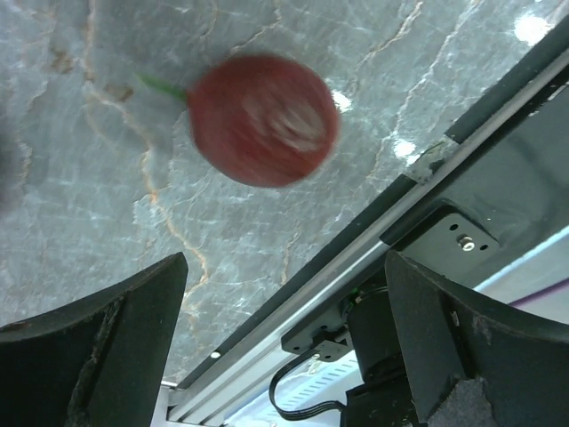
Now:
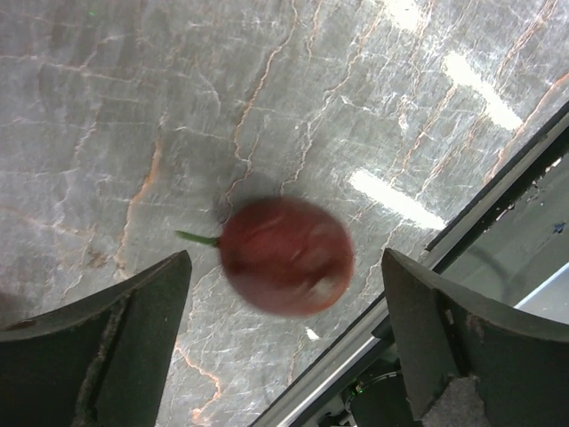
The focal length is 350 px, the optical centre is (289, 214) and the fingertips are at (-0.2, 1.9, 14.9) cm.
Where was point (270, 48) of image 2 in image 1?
out of view
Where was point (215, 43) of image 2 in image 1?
out of view
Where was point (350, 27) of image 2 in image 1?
out of view
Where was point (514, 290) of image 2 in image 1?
[559, 209]
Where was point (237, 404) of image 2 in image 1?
[226, 296]
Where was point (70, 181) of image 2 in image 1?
out of view
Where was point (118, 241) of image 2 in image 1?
[84, 38]
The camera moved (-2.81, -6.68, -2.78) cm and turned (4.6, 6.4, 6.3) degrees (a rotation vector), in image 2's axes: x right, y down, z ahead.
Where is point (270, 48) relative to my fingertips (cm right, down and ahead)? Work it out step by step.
Match in image 1: out of view, so can't triangulate
Estimated depth ≈ 13.9 cm
Right of the camera = (x - centre x) * depth / focal length = (270 - 289) * 13.9 / 350 = -0.8 cm
Down from the camera = (y - centre y) * depth / focal length = (48 - 214) * 13.9 / 350 = -6.6 cm
Offset = (right, down, depth) - fingertips = (-0.8, -6.6, 13.9) - (-0.2, 1.9, 14.9) = (-0.6, -8.5, -1.0) cm
Is that point where the fingertips would close? no
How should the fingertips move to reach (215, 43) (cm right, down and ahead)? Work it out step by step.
Match in image 1: out of view, so can't triangulate
Estimated depth ≈ 13.3 cm
Right of the camera = (x - centre x) * depth / focal length = (215 - 289) * 13.3 / 350 = -2.8 cm
Down from the camera = (y - centre y) * depth / focal length = (43 - 214) * 13.3 / 350 = -6.5 cm
Offset = (right, down, depth) - fingertips = (-2.8, -6.5, 13.3) - (-0.2, 1.9, 14.9) = (-2.6, -8.4, -1.6) cm
Is that point where the fingertips would close? no
